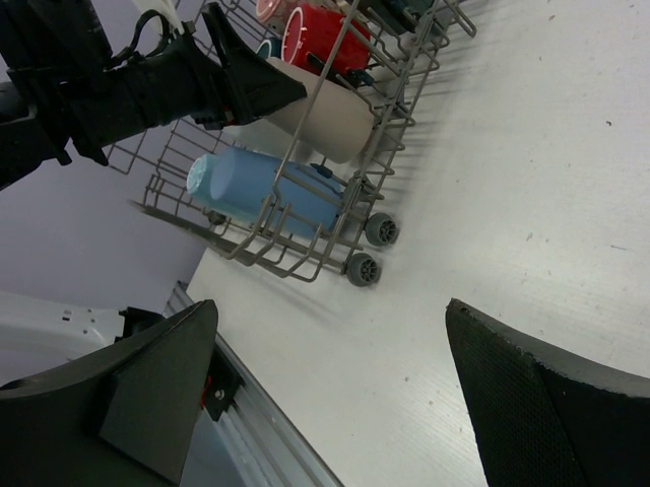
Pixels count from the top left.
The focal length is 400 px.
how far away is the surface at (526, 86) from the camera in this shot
~370 mm
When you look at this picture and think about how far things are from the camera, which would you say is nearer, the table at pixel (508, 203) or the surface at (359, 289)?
the table at pixel (508, 203)
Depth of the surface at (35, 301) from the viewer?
~477 mm
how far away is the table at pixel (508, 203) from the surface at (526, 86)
~120 mm
